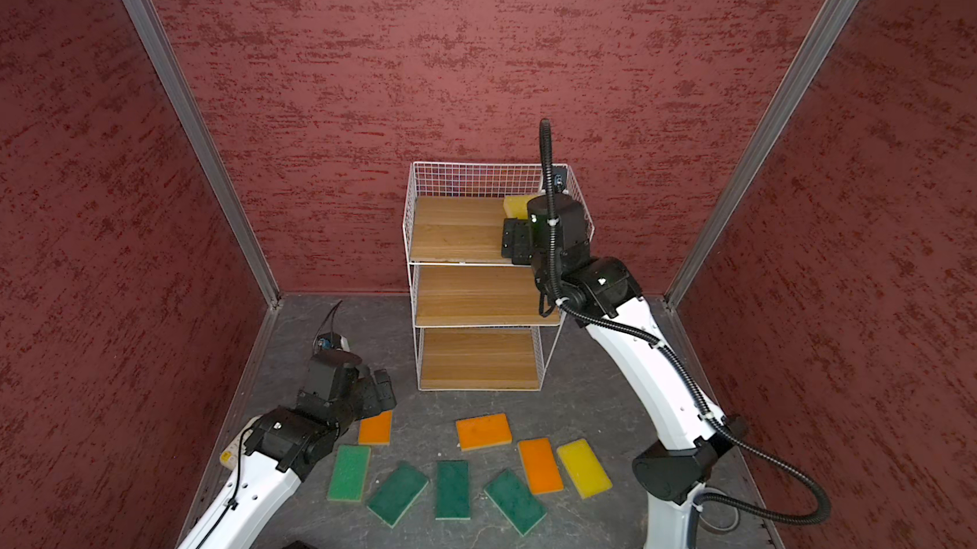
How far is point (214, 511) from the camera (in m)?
0.444
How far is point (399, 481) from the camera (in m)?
0.877
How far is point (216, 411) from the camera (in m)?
1.002
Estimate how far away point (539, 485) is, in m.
0.877
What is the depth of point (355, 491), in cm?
86.5
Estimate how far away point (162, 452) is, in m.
0.815
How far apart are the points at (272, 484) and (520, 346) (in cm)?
77.5
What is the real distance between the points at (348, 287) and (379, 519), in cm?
69.4
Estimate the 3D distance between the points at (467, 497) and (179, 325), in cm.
68.7
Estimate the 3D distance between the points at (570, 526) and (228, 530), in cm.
64.5
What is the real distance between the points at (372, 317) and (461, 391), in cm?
35.4
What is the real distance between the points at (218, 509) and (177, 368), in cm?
53.5
